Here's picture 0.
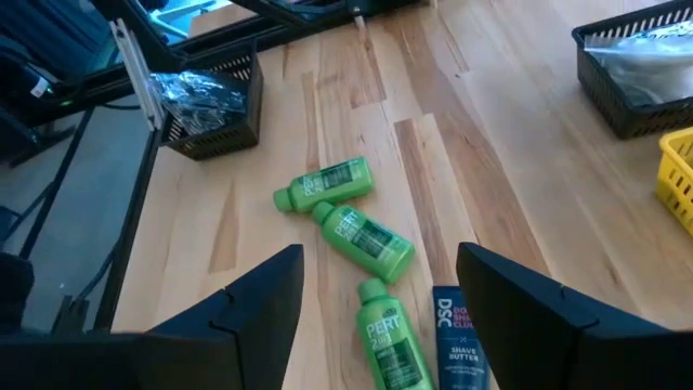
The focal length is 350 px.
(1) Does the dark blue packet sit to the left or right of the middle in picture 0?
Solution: Right
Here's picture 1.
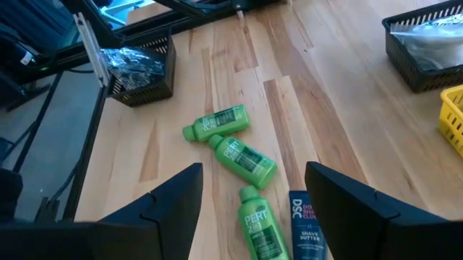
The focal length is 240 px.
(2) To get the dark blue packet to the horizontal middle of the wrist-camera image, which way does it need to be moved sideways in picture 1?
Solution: Left
